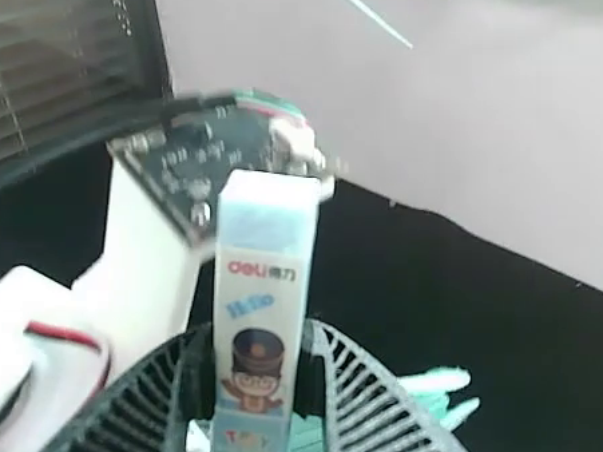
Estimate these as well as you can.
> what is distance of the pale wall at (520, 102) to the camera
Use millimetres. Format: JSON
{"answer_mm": 454}
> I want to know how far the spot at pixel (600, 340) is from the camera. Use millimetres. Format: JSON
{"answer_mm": 464}
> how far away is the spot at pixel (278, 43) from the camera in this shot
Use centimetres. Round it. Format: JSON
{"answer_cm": 59}
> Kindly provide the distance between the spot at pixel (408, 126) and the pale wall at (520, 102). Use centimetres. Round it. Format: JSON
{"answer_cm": 11}
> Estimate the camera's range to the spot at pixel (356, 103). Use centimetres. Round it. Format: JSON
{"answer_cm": 56}
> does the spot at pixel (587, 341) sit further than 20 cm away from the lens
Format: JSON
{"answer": true}
